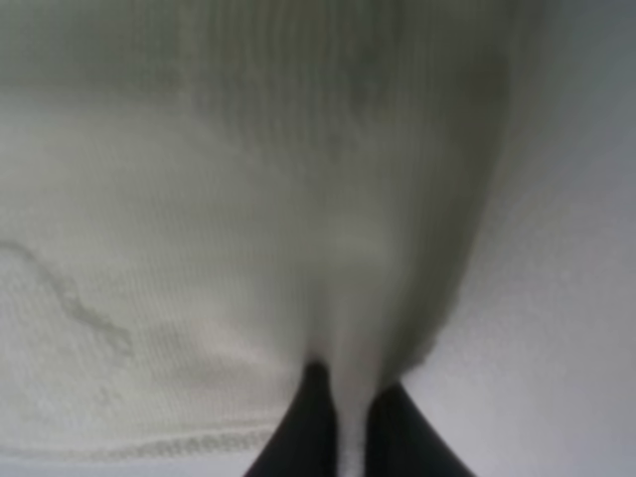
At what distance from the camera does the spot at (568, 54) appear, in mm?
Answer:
87 millimetres, roughly.
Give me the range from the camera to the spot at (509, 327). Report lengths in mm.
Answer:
Maybe 111 millimetres.
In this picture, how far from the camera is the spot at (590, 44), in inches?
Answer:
I'd say 3.4 inches.
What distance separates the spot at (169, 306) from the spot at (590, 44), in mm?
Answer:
It's about 84 millimetres.
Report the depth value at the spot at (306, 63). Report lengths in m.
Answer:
About 0.091 metres.
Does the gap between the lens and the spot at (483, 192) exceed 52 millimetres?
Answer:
yep
